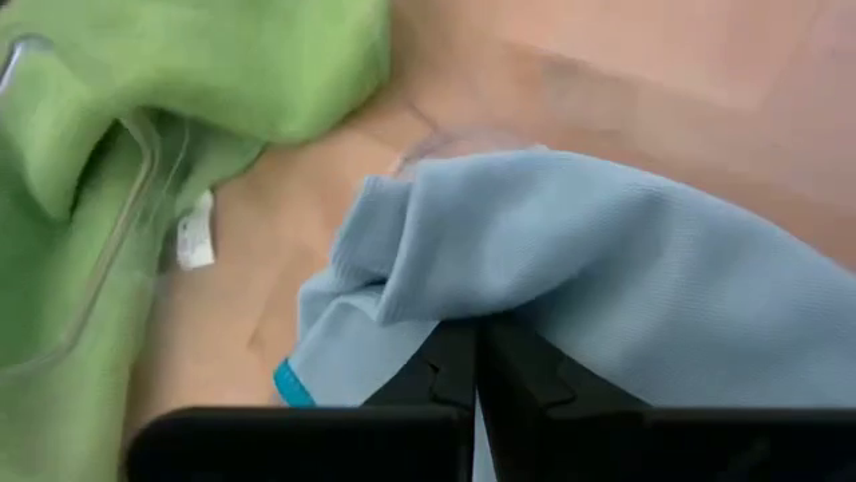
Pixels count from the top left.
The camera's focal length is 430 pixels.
### Measure longest side of the white tag seen at (194, 243). No need to be exact.
3 cm.

### Can you measure the white tag seen at (194, 243) to the green cloth seen at (260, 67)? No need to be exact.
8 cm.

### How much distance separates the camera from the green cloth seen at (260, 67)? No need to be exact.
16 cm.

